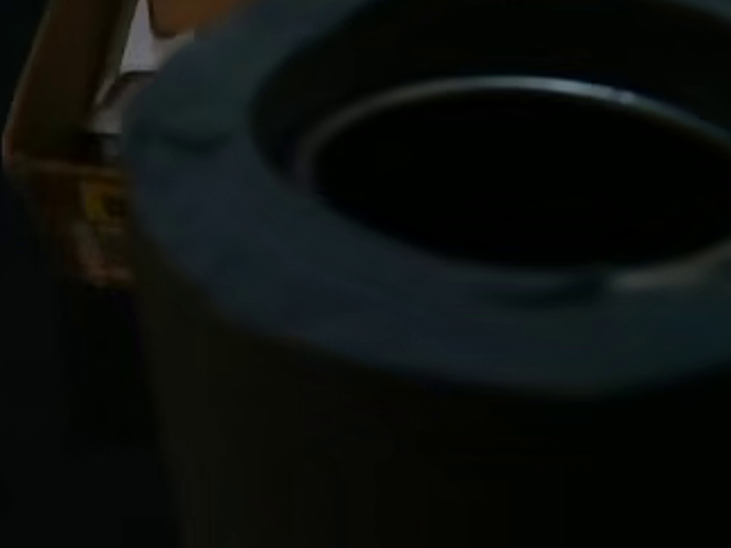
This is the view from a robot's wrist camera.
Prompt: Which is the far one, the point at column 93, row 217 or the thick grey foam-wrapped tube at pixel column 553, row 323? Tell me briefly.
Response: The point at column 93, row 217 is further away.

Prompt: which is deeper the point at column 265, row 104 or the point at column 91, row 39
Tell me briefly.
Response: Farther: the point at column 91, row 39

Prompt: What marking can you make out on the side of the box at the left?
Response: There is a small yellow patch on the brownish side of the box.

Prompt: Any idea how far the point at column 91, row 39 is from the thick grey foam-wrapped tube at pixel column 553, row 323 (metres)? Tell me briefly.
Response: Around 0.647 metres.

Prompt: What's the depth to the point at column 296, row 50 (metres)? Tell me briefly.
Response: Somewhere near 0.087 metres.

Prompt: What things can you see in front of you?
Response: A large dark cylinder with a round opening, and part of an open box.

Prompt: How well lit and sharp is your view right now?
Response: Very dark and blurry.

